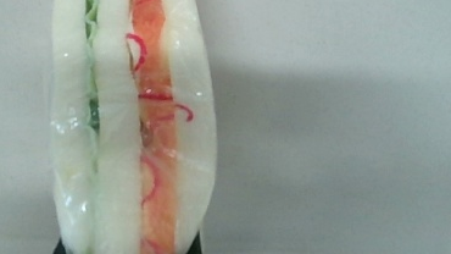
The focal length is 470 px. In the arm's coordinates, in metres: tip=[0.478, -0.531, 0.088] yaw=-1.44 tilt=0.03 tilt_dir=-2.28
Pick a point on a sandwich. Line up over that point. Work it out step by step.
Sandwich: pixel (132, 128)
Spot straight below the gripper: (136, 236)
Error right in the image: about 0.001 m
Error up in the image: about 0.046 m
Image right, in the arm's axes = (cos(yaw), sin(yaw)) = (cos(-1.44), sin(-1.44)) = (0.130, -0.991)
Image up, in the arm's axes = (-sin(yaw), cos(yaw)) = (0.991, 0.130)
Move = error right * image right + error up * image up = 0.001 * (0.130, -0.991) + 0.046 * (0.991, 0.130) = (0.046, 0.005) m
Goal = tip + move = (0.478, -0.531) + (0.046, 0.005) = (0.524, -0.526) m
Length of the move = sqrt(0.046^2 + 0.005^2) = 0.046 m
Already lined up (within 0.02 m)? 0.046 >= 0.02, so no
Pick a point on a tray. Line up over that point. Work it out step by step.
Tray: pixel (362, 29)
Spot straight below the gripper: (136, 236)
Error right in the image: about 0.109 m
Error up in the image: about 0.063 m
Image right, in the arm's axes = (cos(yaw), sin(yaw)) = (cos(-1.44), sin(-1.44)) = (0.130, -0.991)
Image up, in the arm's axes = (-sin(yaw), cos(yaw)) = (0.991, 0.130)
Move = error right * image right + error up * image up = 0.109 * (0.130, -0.991) + 0.063 * (0.991, 0.130) = (0.077, -0.100) m
Goal = tip + move = (0.478, -0.531) + (0.077, -0.100) = (0.555, -0.631) m
Length of the move = sqrt(0.077^2 + (-0.100)^2) = 0.126 m
Already lined up (within 0.02 m)? 0.126 >= 0.02, so no
